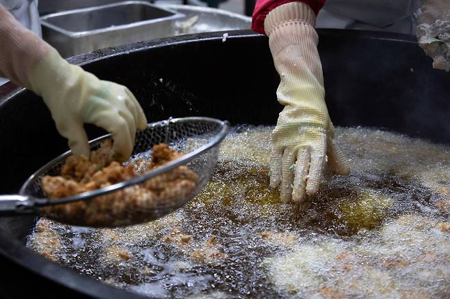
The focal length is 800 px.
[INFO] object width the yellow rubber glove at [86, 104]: 3.8 inches.
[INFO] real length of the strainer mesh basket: 10.7 inches.
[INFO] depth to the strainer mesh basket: 41.0 inches.
